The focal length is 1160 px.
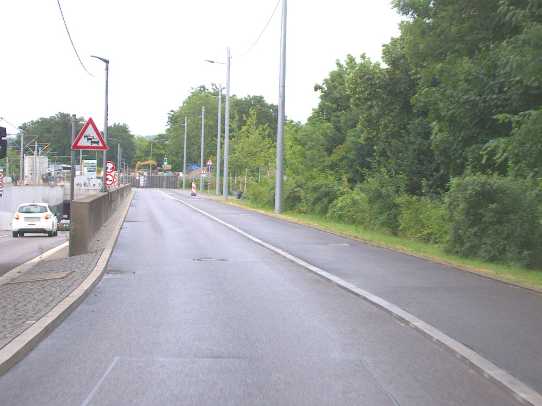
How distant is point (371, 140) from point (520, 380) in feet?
153

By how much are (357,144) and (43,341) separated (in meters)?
48.9

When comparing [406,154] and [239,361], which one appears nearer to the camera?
[239,361]

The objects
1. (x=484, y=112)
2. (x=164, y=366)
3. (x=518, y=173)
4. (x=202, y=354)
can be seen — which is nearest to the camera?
(x=164, y=366)

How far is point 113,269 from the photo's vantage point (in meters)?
19.9

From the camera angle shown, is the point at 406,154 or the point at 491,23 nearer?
the point at 491,23

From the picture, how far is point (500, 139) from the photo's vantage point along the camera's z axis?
2923 centimetres

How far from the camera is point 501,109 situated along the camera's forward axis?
27428 millimetres

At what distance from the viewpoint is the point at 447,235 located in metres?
28.5

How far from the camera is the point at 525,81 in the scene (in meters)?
27.0

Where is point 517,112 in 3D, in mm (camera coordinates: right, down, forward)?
(5801, -2116, 27203)

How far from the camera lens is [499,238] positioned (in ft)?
74.0

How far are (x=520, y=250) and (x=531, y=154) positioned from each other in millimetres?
3693

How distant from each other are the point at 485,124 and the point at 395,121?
68.8ft

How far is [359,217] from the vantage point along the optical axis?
1653 inches

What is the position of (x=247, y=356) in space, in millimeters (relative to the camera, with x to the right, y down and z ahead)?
(-219, 1394, 10601)

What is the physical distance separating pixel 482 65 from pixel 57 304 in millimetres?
21193

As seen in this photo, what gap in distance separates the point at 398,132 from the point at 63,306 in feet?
121

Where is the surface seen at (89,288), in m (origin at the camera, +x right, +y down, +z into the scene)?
(-2.56, 1.20, 16.43)

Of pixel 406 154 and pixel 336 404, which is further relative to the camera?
pixel 406 154

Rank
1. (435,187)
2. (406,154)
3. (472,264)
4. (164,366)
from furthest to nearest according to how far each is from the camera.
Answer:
1. (406,154)
2. (435,187)
3. (472,264)
4. (164,366)

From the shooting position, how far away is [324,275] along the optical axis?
64.1 feet

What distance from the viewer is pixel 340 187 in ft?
156
